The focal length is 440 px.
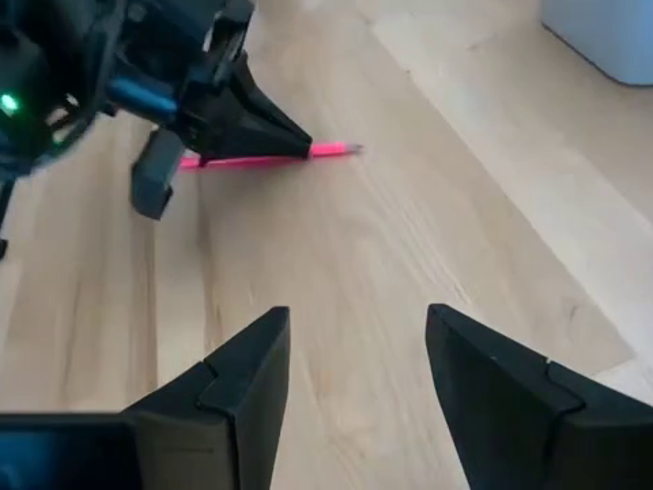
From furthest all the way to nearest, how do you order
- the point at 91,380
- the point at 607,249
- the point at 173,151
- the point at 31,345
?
the point at 31,345, the point at 91,380, the point at 173,151, the point at 607,249

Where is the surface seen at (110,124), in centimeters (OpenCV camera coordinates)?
(-24.0, -13.4, 48.1)

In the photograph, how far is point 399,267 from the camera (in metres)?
0.253

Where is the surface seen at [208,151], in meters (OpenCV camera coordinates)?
(-0.081, -0.064, 0.300)

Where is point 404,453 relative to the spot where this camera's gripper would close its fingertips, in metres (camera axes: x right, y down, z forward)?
(0.027, 0.075, 0.088)

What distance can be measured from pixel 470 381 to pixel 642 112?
25.4 cm

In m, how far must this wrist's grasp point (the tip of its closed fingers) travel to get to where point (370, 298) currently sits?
0.140

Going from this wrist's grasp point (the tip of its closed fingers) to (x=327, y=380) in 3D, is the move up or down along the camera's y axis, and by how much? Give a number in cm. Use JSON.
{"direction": "down", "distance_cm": 5.1}

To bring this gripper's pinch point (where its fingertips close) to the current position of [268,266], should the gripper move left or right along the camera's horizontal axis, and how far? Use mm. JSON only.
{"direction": "left", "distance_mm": 45}

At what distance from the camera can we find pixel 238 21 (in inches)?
12.38

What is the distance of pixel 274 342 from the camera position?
0.268 ft

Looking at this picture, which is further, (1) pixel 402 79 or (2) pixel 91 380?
(1) pixel 402 79

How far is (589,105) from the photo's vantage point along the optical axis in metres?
0.271

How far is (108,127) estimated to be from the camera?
18.96 inches

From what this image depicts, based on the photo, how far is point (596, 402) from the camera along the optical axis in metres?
0.061

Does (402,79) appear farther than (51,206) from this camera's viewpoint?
No

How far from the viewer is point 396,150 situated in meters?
0.306

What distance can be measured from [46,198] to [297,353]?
350 mm

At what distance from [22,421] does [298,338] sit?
0.719 feet

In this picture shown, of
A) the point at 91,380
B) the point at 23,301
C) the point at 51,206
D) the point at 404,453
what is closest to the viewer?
the point at 404,453

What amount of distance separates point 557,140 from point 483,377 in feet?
0.767

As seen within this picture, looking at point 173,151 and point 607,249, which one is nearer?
point 607,249

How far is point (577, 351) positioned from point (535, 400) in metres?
0.159

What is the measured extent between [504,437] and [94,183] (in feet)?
1.460

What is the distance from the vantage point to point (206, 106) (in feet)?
0.894

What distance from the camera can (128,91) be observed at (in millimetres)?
256

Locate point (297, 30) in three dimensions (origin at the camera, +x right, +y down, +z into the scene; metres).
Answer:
(-0.031, -0.222, 0.455)
